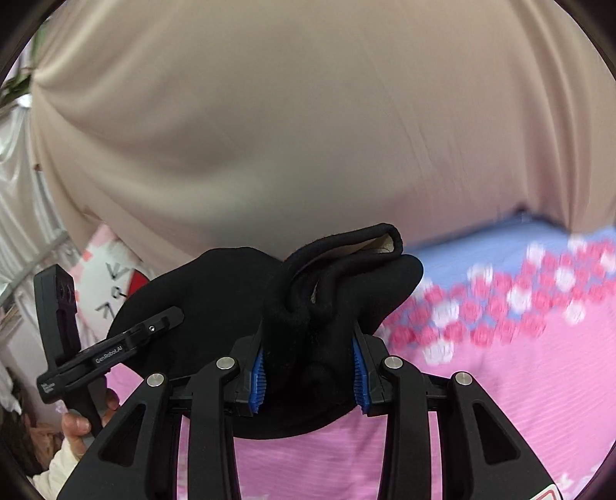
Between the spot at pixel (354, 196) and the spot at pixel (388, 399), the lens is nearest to the spot at pixel (388, 399).
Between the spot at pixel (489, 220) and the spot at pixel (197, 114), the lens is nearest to the spot at pixel (197, 114).
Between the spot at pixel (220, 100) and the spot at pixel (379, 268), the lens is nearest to the spot at pixel (379, 268).
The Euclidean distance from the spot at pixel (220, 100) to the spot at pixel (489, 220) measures 38.7 cm.
